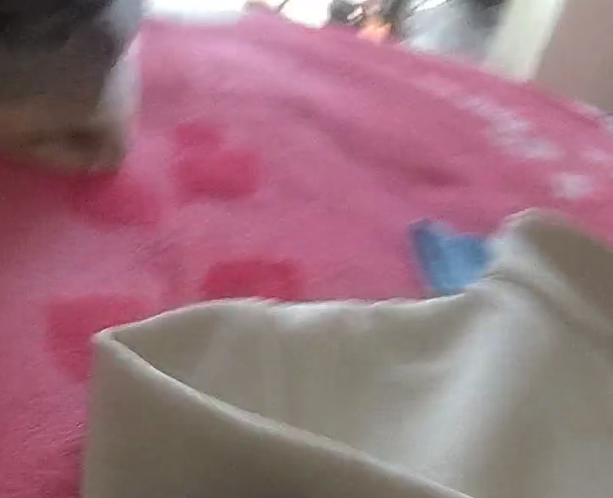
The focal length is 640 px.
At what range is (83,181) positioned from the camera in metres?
0.28

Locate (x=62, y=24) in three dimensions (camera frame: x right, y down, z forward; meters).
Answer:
(-0.100, -0.100, 0.251)

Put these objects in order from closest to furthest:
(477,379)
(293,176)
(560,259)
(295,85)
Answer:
(477,379)
(560,259)
(293,176)
(295,85)

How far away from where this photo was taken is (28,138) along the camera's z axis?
27.7cm

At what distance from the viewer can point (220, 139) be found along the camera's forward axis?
35.4cm

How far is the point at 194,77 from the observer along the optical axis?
1.353 feet

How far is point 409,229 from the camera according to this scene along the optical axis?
336 mm

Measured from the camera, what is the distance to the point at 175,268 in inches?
9.98

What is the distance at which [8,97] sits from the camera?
26.0 centimetres

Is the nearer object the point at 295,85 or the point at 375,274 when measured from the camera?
the point at 375,274

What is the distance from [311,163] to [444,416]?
201 mm

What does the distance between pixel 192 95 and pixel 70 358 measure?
23.2cm

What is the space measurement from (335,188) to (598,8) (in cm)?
148.1

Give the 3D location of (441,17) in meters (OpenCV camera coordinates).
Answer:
(0.406, -0.699, 1.819)

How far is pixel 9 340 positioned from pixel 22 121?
0.390 feet

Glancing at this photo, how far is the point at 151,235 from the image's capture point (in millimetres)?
266

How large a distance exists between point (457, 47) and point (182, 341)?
1805 mm

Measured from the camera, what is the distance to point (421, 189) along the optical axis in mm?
381

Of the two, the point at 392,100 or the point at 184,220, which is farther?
the point at 392,100

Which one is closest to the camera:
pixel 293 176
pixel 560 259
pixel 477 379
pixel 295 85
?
pixel 477 379

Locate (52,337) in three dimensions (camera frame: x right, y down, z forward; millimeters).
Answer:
(-85, 28, 204)

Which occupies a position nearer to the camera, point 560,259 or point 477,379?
point 477,379

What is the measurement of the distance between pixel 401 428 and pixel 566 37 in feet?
5.32
